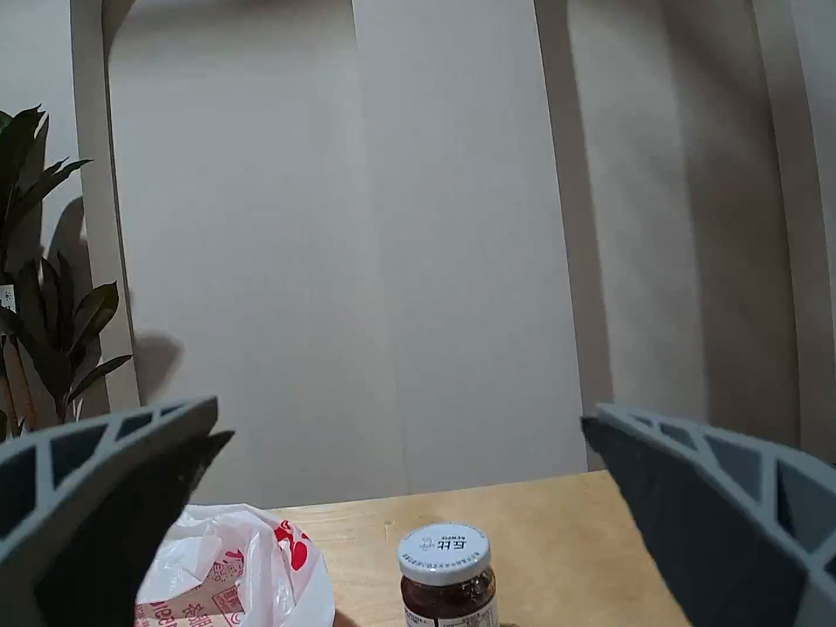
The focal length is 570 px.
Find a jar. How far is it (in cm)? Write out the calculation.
Pixel: (447, 615)
Endpoints: (404, 617), (497, 604)
Size in the image = √((497 − 404)² + (617 − 604)²) = 94 px
Physical size ≈ 5.5 cm
Distance from the camera = focal length × physical size / size in the image = 570 × 5.5 / 94 = 33.4 cm
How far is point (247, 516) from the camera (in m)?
0.40
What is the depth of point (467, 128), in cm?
151.9
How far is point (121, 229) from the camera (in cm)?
169.9
